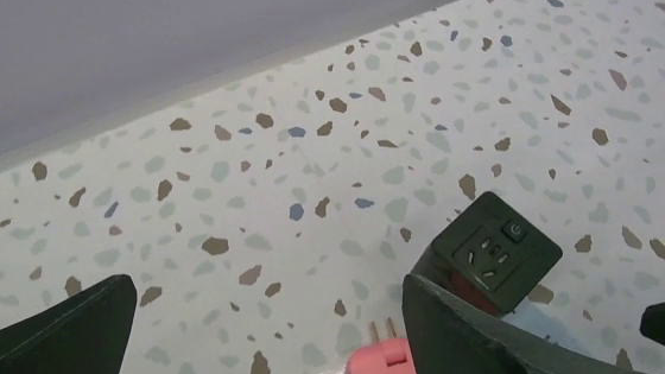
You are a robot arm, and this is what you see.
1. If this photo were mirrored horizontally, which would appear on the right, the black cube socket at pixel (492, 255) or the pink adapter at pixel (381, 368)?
the pink adapter
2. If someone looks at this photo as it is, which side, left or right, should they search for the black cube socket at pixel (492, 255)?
right
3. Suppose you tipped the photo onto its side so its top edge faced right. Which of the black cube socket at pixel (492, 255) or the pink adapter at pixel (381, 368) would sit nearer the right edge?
the black cube socket
